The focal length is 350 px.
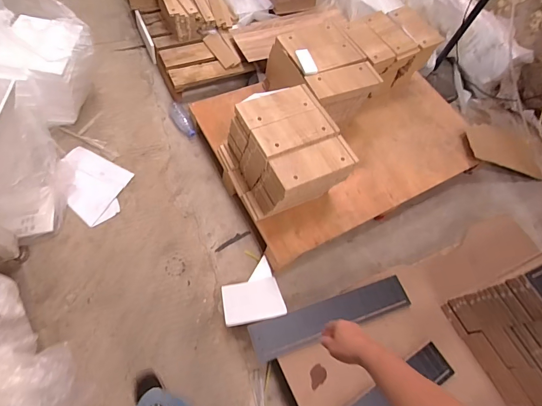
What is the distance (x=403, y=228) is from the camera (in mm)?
1551

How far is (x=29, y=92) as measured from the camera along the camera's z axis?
1269mm

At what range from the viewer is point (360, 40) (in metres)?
1.481

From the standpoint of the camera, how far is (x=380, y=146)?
5.244ft

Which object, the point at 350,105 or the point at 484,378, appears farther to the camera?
the point at 350,105

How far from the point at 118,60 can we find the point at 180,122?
52.3 centimetres

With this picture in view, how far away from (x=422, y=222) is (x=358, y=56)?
750 mm

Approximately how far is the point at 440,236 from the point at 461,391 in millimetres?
619

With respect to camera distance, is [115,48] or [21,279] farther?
[115,48]

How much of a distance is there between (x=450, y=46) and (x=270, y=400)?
183.2 cm

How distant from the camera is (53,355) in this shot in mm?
805

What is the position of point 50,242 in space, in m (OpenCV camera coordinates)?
(-0.825, 0.146, 1.241)

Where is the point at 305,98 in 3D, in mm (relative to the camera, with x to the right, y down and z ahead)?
(119, -384, 1273)

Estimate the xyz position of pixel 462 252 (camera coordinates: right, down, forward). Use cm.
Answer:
(71.2, 17.9, 139.6)

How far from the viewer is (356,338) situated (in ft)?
1.884

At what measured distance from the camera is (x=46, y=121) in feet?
4.428

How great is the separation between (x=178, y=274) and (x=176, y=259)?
6.1 cm

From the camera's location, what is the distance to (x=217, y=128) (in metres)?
1.488

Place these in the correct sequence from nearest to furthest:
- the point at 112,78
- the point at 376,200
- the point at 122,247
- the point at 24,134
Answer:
the point at 24,134
the point at 122,247
the point at 376,200
the point at 112,78

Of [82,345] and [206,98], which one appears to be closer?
[82,345]

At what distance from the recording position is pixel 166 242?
4.426 ft

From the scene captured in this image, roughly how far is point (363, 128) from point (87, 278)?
1308 millimetres

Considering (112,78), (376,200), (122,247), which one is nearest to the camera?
(122,247)
